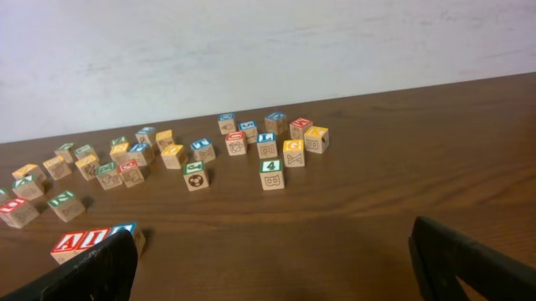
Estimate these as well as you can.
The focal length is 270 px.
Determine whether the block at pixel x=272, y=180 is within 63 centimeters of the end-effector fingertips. yes
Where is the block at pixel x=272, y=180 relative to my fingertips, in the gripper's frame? 0.8 centimeters right; 12.0 centimeters down; 24.7 centimeters forward
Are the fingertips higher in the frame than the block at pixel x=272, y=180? no
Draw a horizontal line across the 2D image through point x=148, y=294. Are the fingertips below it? no
